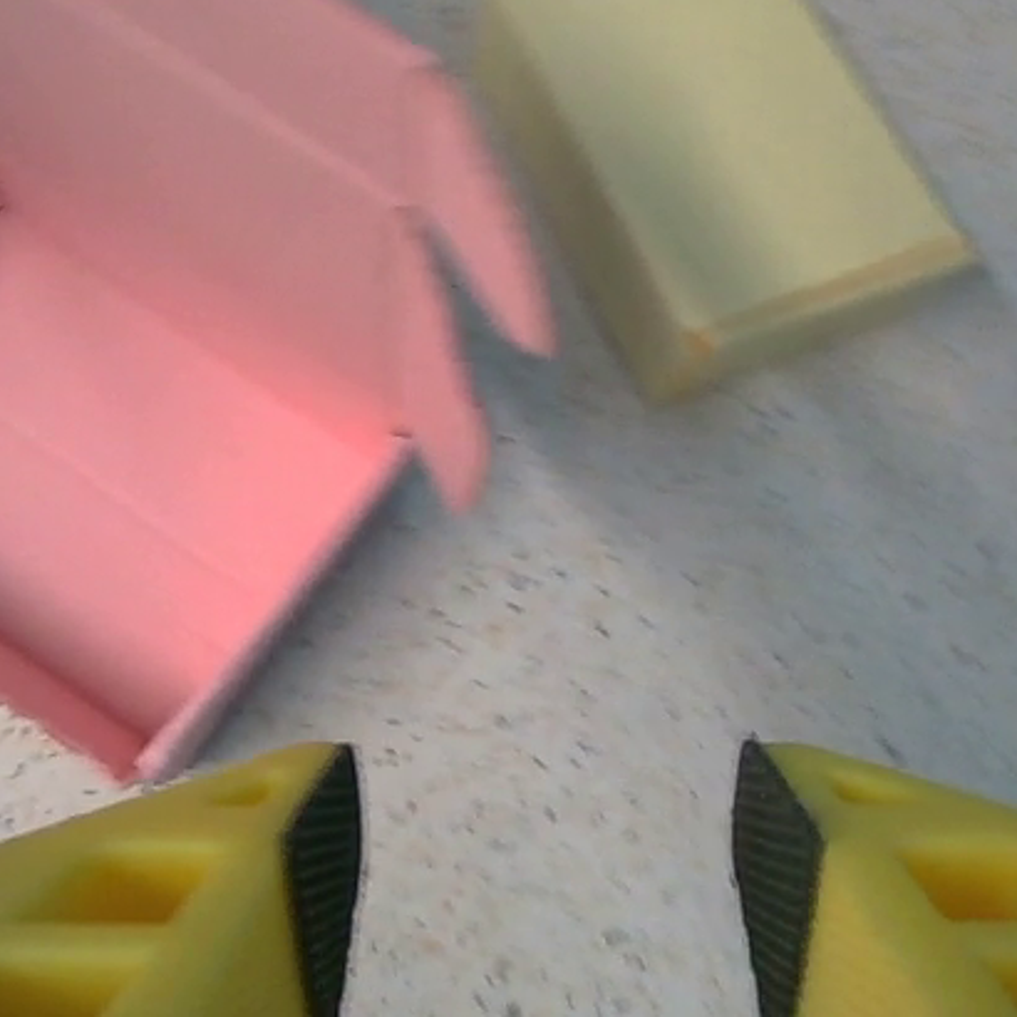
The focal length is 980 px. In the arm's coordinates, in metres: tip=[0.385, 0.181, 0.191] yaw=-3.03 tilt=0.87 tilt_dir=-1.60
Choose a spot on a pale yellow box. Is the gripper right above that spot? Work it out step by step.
Pale yellow box: at (737, 204)
Going straight down, the gripper lands at: (436, 824)
Gap right in the picture ≈ 0.082 m
Gap up in the picture ≈ 0.175 m
Picture right, in the arm's axes = (cos(yaw), sin(yaw)) = (cos(-3.03), sin(-3.03)) = (-0.994, -0.111)
Picture up, in the arm's axes = (-sin(yaw), cos(yaw)) = (0.111, -0.994)
Move = gap right × picture right + gap up × picture up = 0.082 × (-0.994, -0.111) + 0.175 × (0.111, -0.994) = (-0.062, -0.183) m
Goal = tip + move = (0.385, 0.181) + (-0.062, -0.183) = (0.323, -0.002) m
Distance to move = √((-0.062)² + (-0.183)²) = 0.193 m
Lined up (within 0.02 m)? 0.193 ≥ 0.02, so no
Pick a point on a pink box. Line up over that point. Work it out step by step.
Pink box: at (102, 360)
Going straight down, the gripper lands at: (436, 824)
Gap right in the picture ≈ -0.104 m
Gap up in the picture ≈ 0.127 m
Picture right, in the arm's axes = (cos(yaw), sin(yaw)) = (cos(-3.03), sin(-3.03)) = (-0.994, -0.111)
Picture up, in the arm's axes = (-sin(yaw), cos(yaw)) = (0.111, -0.994)
Move = gap right × picture right + gap up × picture up = -0.104 × (-0.994, -0.111) + 0.127 × (0.111, -0.994) = (0.117, -0.115) m
Goal = tip + move = (0.385, 0.181) + (0.117, -0.115) = (0.502, 0.066) m
Distance to move = √(0.117² + (-0.115)²) = 0.164 m
Lined up before the move (within 0.02 m)? 0.164 ≥ 0.02, so no
